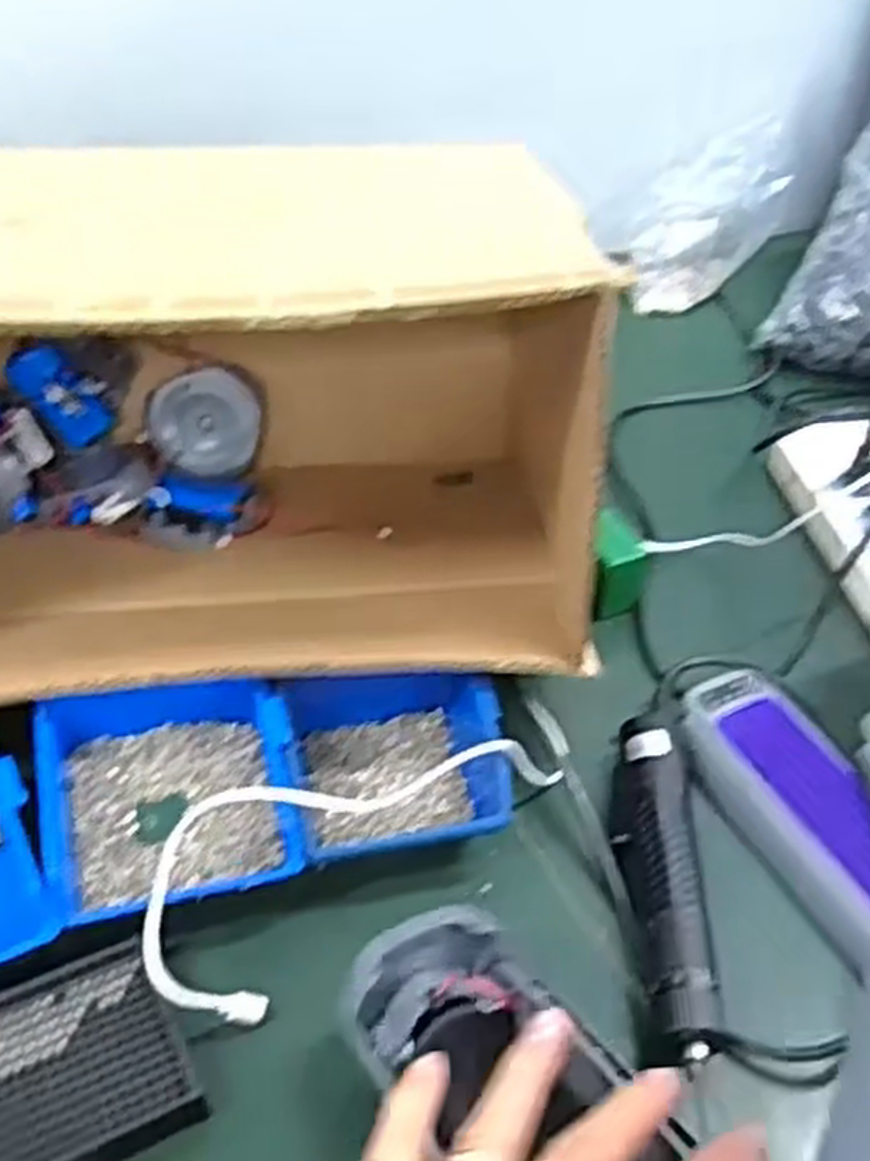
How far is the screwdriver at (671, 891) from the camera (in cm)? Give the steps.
Opposite edges: (636, 718), (685, 1069)
True size across the line of sight ≈ 18.7 cm
Apparent size = √((685 - 636)² + (1069 - 718)²) = 354 px
Focal length ≈ 1100 px
Depth = focal length · true size / apparent size = 1100 · 18.7 / 354 = 58.1 cm
